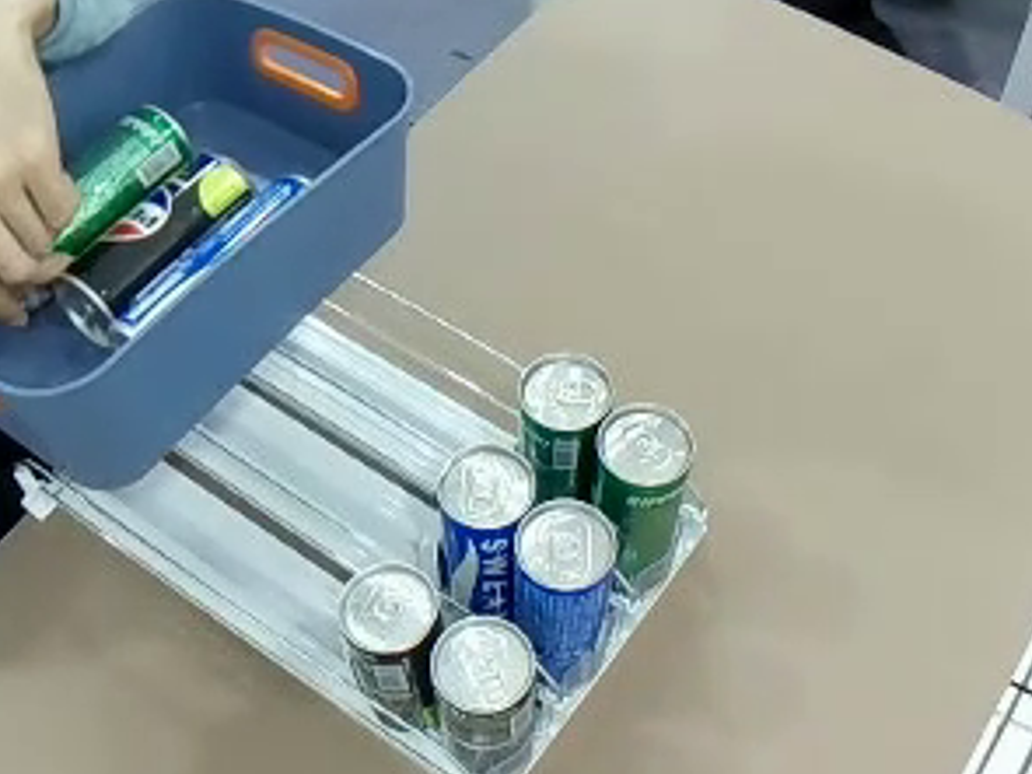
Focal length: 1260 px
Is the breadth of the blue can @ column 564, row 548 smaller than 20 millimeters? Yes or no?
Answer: No
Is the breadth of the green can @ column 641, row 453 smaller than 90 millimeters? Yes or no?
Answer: Yes
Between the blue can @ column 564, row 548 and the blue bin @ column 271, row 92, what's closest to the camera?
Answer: I'd say the blue can.
